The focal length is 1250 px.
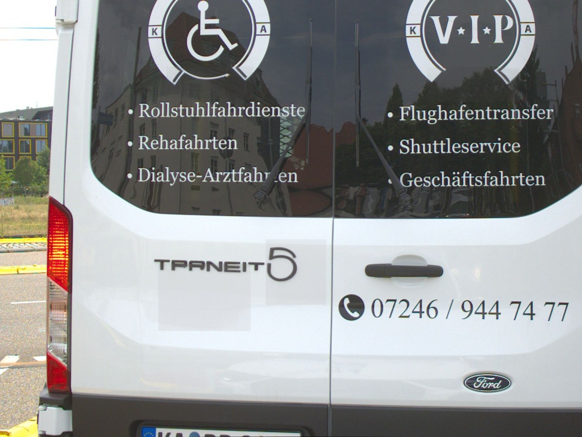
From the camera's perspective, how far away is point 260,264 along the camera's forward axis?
12.7ft

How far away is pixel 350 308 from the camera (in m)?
3.83

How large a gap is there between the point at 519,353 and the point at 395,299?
0.40 metres

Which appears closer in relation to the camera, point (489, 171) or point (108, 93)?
point (489, 171)

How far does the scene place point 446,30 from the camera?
3.84 metres

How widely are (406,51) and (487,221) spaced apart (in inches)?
23.6

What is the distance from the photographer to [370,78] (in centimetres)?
378

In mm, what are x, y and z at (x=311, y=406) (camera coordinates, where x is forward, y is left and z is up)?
(3801, -62, -569)

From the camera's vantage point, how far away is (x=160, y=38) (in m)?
3.97

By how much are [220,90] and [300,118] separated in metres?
0.27

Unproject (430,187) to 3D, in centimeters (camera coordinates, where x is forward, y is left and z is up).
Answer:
(387, -43, 10)

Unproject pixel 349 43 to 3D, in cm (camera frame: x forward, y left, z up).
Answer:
(383, -18, 53)

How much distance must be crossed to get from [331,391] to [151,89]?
3.53 ft

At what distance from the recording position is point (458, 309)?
381cm

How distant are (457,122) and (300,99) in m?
0.49

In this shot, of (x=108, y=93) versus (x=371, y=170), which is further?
(x=108, y=93)

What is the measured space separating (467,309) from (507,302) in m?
0.13

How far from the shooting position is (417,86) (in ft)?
12.3

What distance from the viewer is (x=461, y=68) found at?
3852 millimetres

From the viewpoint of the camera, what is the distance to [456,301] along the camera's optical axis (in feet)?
12.3
